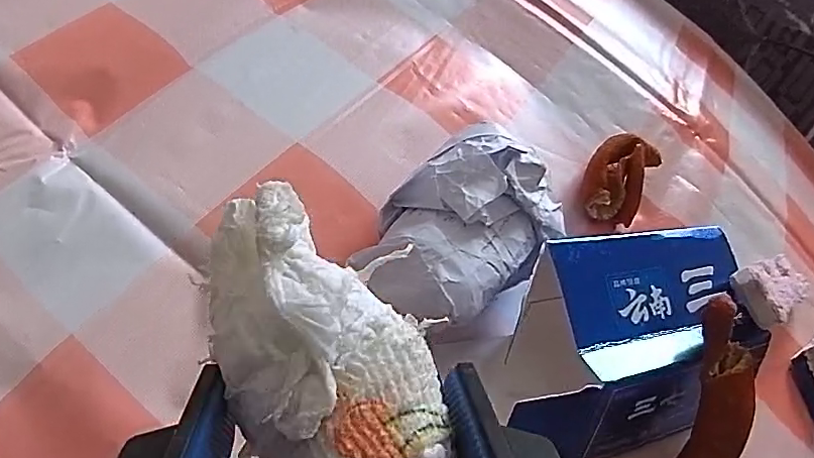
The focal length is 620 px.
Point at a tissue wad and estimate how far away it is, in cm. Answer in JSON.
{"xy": [332, 380], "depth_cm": 10.0}
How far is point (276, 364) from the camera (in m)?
0.10
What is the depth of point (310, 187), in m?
0.23
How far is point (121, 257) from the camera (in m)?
0.19
